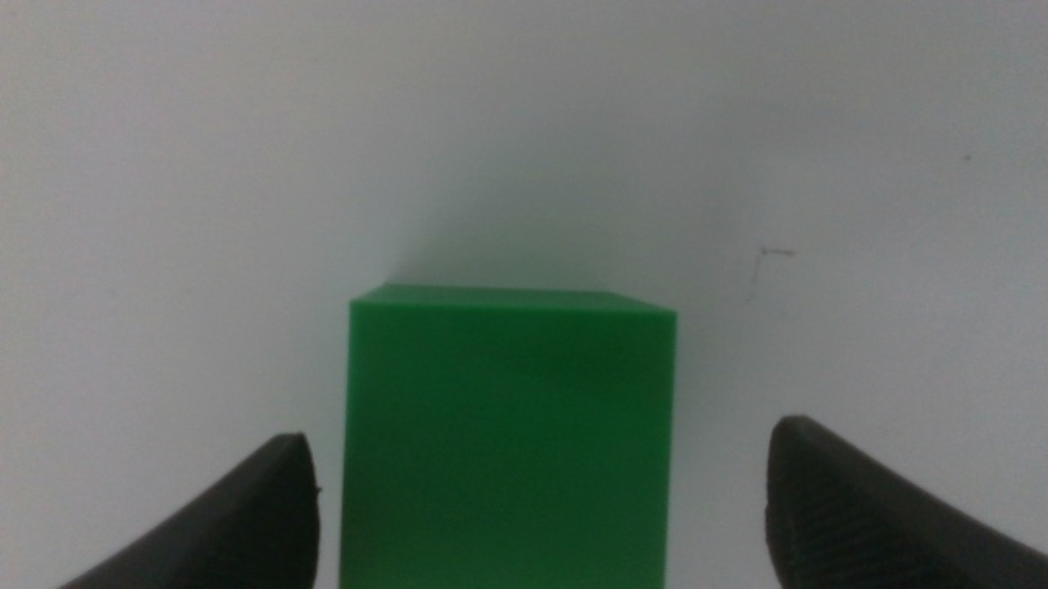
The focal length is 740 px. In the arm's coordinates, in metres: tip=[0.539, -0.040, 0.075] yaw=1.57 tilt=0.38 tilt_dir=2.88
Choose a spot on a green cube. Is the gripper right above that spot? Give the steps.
Green cube: at (508, 424)
Going straight down, the gripper lands at: (554, 474)
Error right in the image ≈ -0.007 m
Error up in the image ≈ 0.009 m
Image right, in the arm's axes = (cos(yaw), sin(yaw)) = (cos(1.57), sin(1.57)) = (0.001, 1.000)
Image up, in the arm's axes = (-sin(yaw), cos(yaw)) = (-1.000, 0.001)
Move = error right · image right + error up · image up = -0.007 · (0.001, 1.000) + 0.009 · (-1.000, 0.001) = (-0.009, -0.007) m
Target = tip + move = (0.539, -0.040) + (-0.009, -0.007) = (0.530, -0.047) m
Length of the move = √((-0.009)² + (-0.007)²) = 0.011 m
Lined up (within 0.02 m)? 0.011 < 0.02, so yes
